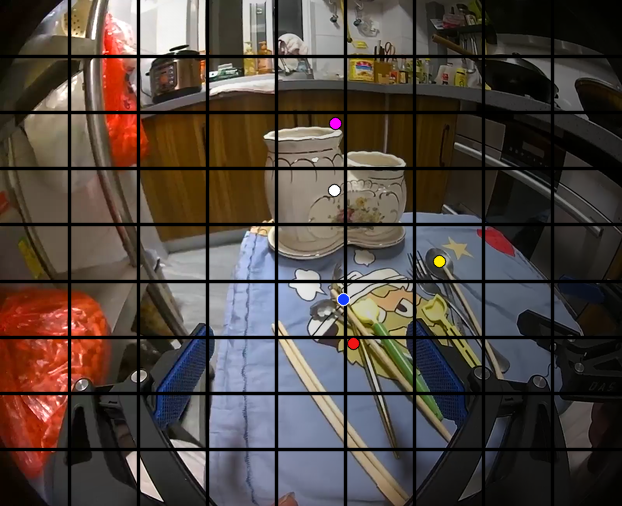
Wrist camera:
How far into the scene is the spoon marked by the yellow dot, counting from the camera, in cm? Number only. 27.7
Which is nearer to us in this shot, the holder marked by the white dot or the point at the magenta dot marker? holder marked by the white dot
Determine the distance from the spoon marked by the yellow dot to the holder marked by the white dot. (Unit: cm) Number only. 16.3
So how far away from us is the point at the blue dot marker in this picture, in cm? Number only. 23.3
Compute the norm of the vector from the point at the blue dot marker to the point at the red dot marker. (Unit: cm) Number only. 4.6
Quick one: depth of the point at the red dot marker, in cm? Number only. 20.5
